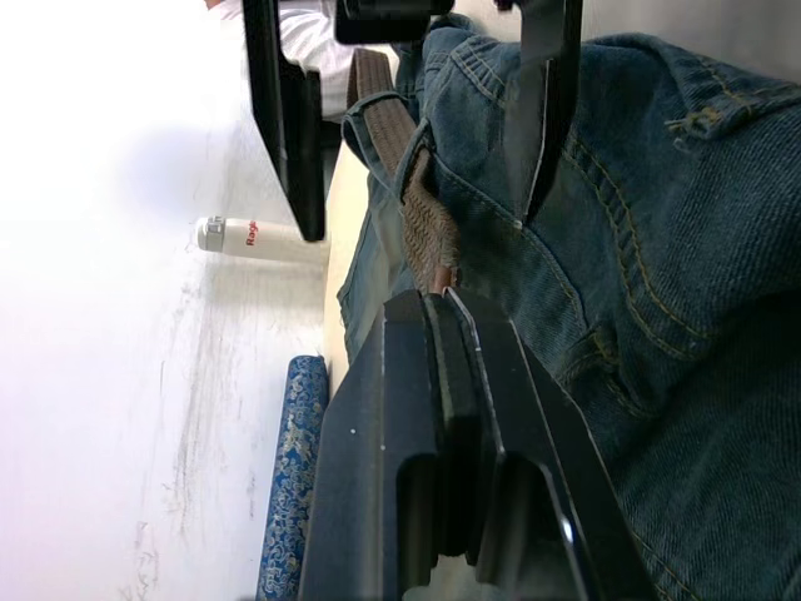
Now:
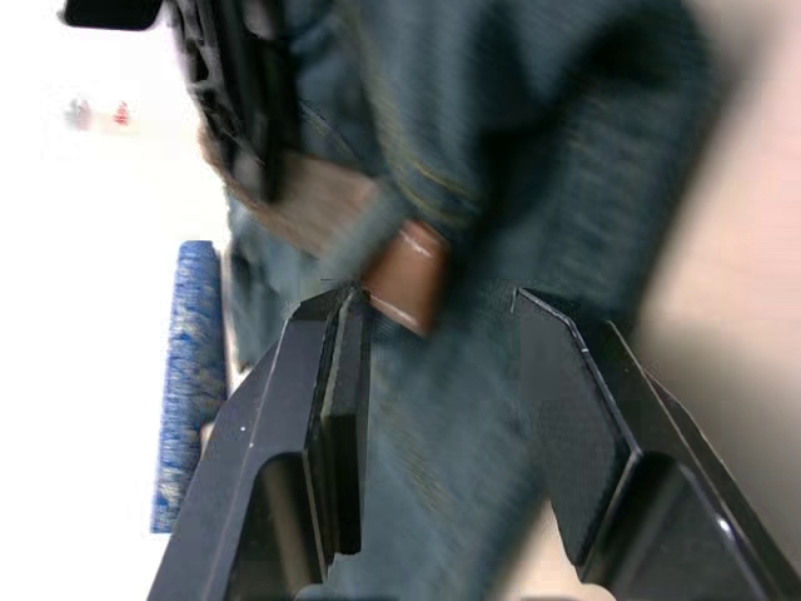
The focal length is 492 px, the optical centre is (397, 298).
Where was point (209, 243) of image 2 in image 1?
[321, 359]
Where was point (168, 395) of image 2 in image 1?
[275, 516]
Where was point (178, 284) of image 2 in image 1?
[290, 400]
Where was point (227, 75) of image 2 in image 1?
hidden
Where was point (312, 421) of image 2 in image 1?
on the gripper
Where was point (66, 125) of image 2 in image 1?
[204, 247]
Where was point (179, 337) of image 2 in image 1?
[289, 455]
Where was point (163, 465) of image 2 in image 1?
[264, 594]
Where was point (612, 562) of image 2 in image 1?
on the gripper
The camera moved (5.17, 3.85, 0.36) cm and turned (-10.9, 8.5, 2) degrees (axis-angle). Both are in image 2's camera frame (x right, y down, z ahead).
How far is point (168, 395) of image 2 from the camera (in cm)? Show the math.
Match in image 1: (275, 516)
Lens distortion: small
With the camera's turn undone = (275, 516) rotated by (10.9, -8.5, -2) degrees = (211, 424)
Disparity in x = 211 - 168 = 43 px
Pixels from centre = 211 - 397 = -186 px
Depth = (focal length * move right - pixels from centre * move ahead) / disparity = (492 * 5.17 - (-186) * 0.36) / 43 = (2543.64 - (-66.96)) / 43 = 2610.6 / 43 = 60.7 cm
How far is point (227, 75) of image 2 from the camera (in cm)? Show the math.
Match in image 1: hidden, so can't triangulate
Depth ≈ 15.6 cm
